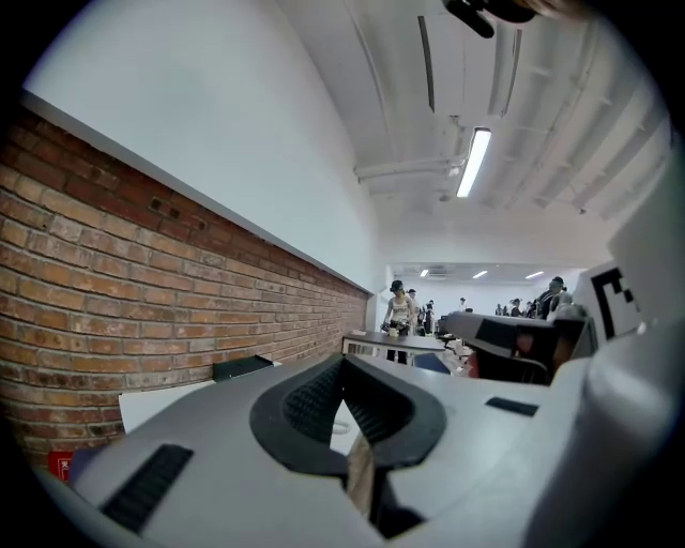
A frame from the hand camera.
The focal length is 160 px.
> Tell me: the point at x=284, y=276 or the point at x=289, y=167, which is nearer the camera?
[A] the point at x=289, y=167
[B] the point at x=284, y=276
A
> Tell me: the point at x=374, y=166 or the point at x=202, y=346, which is nearer the camera?
[A] the point at x=202, y=346
[B] the point at x=374, y=166
A
> Tell me: the point at x=454, y=149 or the point at x=434, y=285, which is nearer the camera?
[A] the point at x=434, y=285
[B] the point at x=454, y=149
B
> Compute the norm of the vector from the point at x=481, y=211 to the point at x=202, y=346.
[A] 8.2 m
[B] 13.7 m
[C] 4.9 m
[D] 2.9 m
C
> How far is the point at x=481, y=211 from where the picture was taken?
[A] 1.3 m
[B] 3.0 m
[C] 4.5 m
[D] 2.0 m
B
> What's the spatial distance between the point at x=284, y=276 and the point at x=454, y=149?
[A] 5.8 m
[B] 2.6 m
[C] 8.8 m
[D] 3.9 m
B
